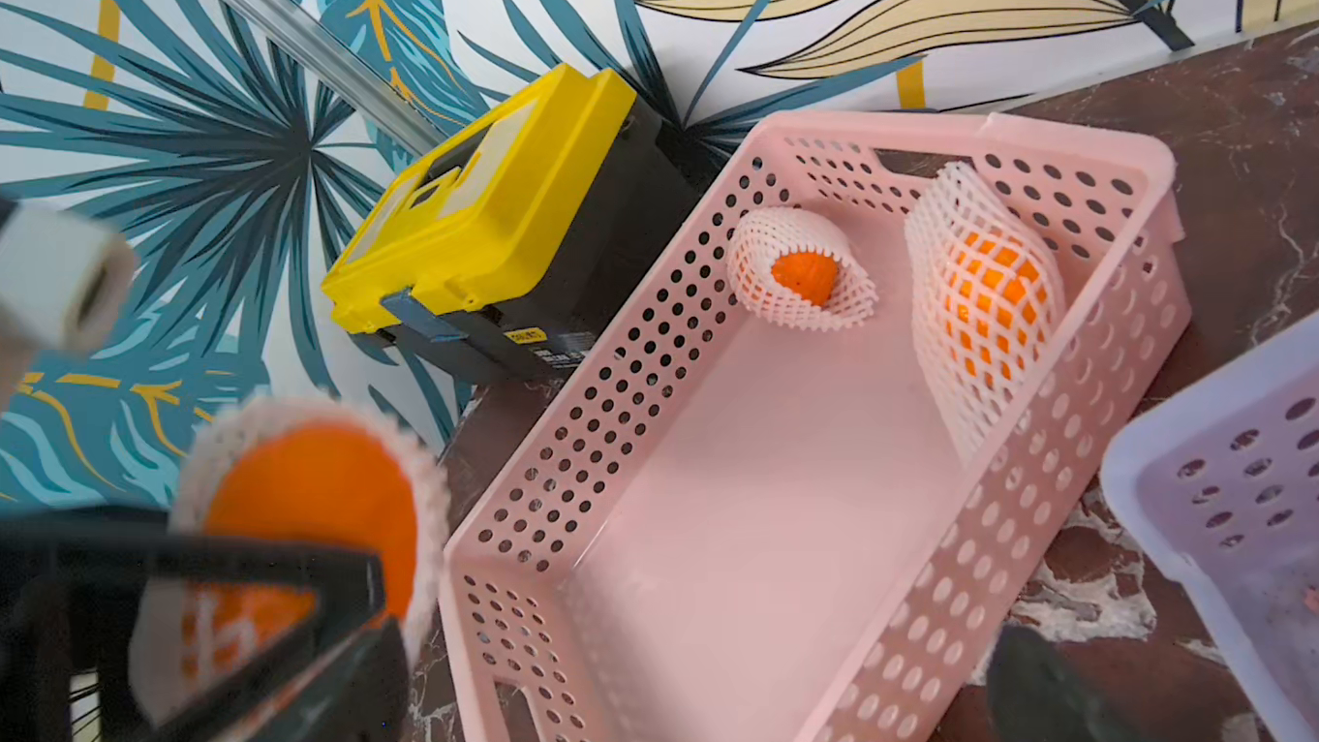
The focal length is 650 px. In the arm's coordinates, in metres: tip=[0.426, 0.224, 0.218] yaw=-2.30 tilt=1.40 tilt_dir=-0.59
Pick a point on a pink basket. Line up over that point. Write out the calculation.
Pink basket: at (736, 575)
Spot straight below the gripper: below the image
Offset right in the image: about -0.126 m
Offset up in the image: about 0.137 m
Image right, in the arm's axes = (cos(yaw), sin(yaw)) = (cos(-2.30), sin(-2.30)) = (-0.666, -0.746)
Image up, in the arm's axes = (-sin(yaw), cos(yaw)) = (0.746, -0.666)
Move = offset right * image right + offset up * image up = -0.126 * (-0.666, -0.746) + 0.137 * (0.746, -0.666) = (0.186, 0.003) m
Target = tip + move = (0.426, 0.224) + (0.186, 0.003) = (0.612, 0.227) m
Distance to move = sqrt(0.186^2 + 0.003^2) = 0.186 m
Lined up before the move (within 0.02 m)? 0.186 >= 0.02, so no
